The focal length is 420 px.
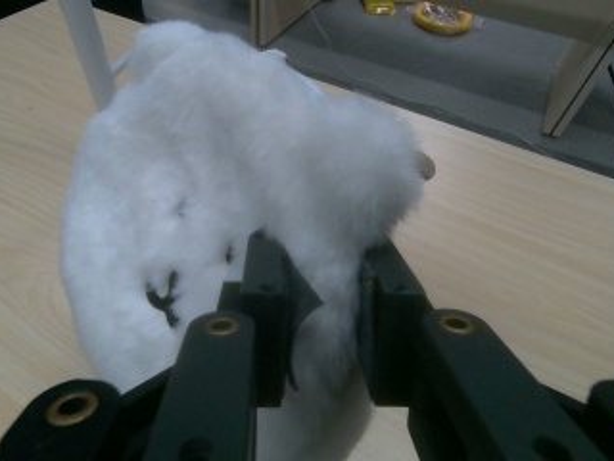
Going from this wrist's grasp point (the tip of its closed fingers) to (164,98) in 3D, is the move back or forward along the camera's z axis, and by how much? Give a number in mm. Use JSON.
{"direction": "forward", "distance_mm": 21}

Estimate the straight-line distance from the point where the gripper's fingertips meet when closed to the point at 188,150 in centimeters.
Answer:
5.4

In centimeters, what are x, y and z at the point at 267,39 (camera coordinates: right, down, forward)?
(-16.7, -80.1, 173.9)

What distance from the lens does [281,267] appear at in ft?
0.279

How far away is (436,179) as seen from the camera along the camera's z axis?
1.264ft

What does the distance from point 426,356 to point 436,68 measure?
6.214 ft

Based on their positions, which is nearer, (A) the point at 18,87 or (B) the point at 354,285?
(B) the point at 354,285

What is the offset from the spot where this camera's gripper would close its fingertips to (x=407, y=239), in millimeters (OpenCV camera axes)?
(78, 0, 224)

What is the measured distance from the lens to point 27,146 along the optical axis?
0.367m

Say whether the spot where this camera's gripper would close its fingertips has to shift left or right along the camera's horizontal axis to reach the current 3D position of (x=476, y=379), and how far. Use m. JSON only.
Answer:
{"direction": "right", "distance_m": 0.022}

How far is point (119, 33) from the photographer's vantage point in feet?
1.688

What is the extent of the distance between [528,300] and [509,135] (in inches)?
53.77

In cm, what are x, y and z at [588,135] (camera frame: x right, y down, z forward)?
(98.2, -33.3, 152.4)

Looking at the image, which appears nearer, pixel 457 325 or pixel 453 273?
pixel 457 325

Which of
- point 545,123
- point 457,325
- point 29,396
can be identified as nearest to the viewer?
point 457,325

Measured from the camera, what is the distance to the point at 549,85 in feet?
5.694

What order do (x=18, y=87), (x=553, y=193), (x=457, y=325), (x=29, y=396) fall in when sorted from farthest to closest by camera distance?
(x=18, y=87) → (x=553, y=193) → (x=29, y=396) → (x=457, y=325)

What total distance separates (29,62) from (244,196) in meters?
0.491

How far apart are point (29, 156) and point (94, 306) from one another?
313 mm

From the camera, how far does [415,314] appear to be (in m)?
0.077

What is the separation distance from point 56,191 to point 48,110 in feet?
0.401

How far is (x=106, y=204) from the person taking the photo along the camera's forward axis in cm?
14.2

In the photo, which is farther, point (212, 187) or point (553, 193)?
point (553, 193)

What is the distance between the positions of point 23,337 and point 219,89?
0.235m

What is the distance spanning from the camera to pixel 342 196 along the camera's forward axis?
0.297 ft

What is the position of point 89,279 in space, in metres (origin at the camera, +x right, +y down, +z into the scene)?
(-0.070, 0.016, 0.129)

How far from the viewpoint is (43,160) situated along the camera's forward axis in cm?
35.8
